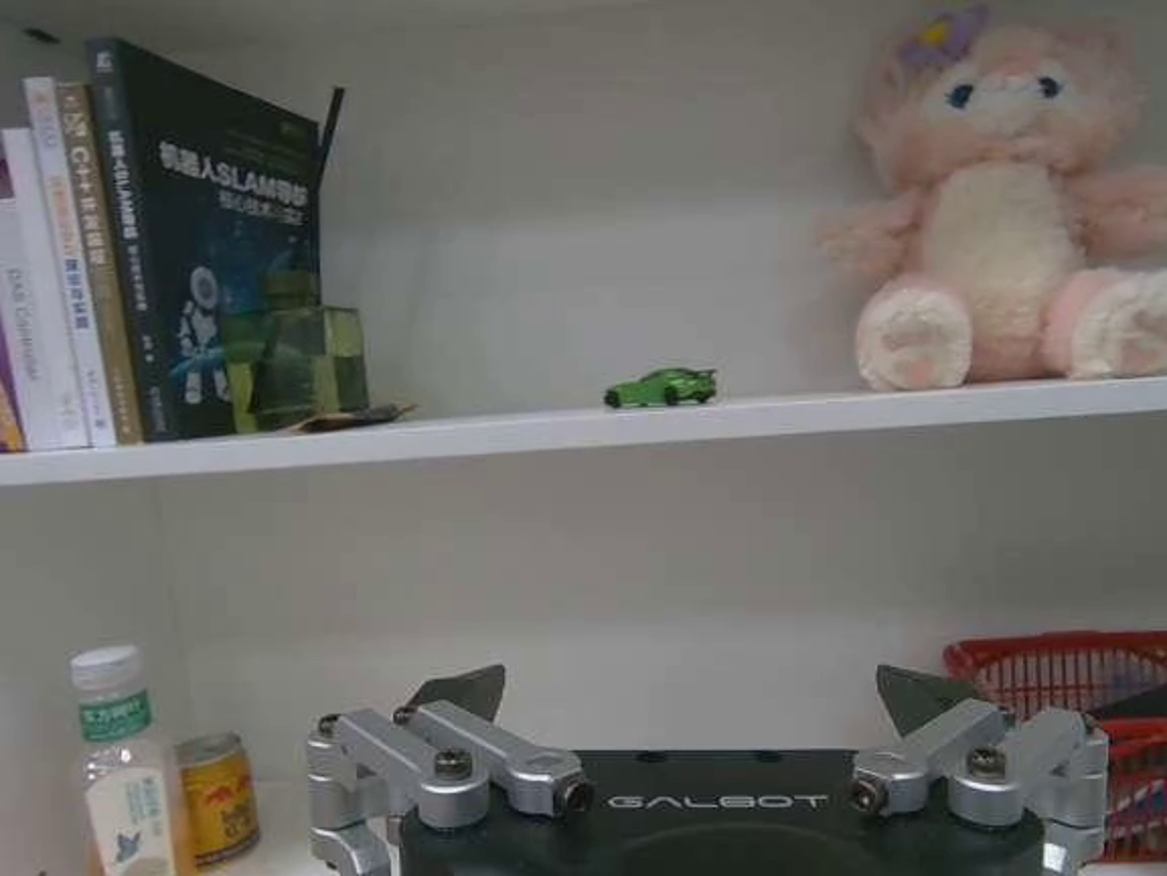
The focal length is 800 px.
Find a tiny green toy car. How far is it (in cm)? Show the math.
Position in the image: (659, 386)
Edge pixels: (605, 391), (717, 384)
Size in the image = sqrt((717 - 605)^2 + (391 - 384)^2) = 112 px
Actual size: about 7.8 cm
Depth = focal length * actual size / size in the image = 800 * 7.8 / 112 = 55.7 cm
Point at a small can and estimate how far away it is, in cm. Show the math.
Position in the image: (215, 795)
Edge pixels: (210, 737), (230, 859)
Size in the image = sqrt((230 - 210)^2 + (859 - 737)^2) = 124 px
Actual size: about 9.9 cm
Depth = focal length * actual size / size in the image = 800 * 9.9 / 124 = 63.9 cm
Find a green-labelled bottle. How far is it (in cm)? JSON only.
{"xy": [126, 822], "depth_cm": 54.1}
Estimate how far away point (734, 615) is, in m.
0.726
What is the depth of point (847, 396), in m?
0.482
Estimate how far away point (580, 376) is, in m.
0.702
